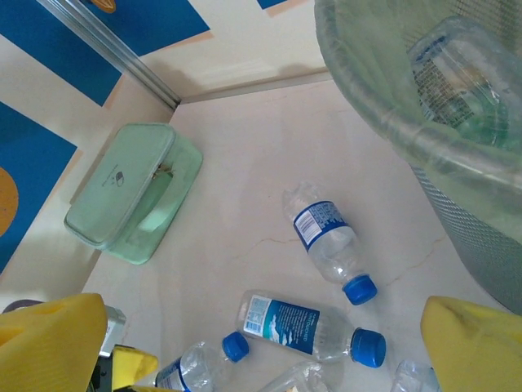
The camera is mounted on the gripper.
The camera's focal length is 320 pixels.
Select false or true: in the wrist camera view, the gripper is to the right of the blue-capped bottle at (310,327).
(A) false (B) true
A

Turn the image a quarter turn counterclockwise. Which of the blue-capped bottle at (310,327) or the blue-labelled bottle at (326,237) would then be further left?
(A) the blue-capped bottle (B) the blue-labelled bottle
B

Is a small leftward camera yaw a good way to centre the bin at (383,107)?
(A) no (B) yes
A

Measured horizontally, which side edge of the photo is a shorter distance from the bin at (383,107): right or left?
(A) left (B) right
B

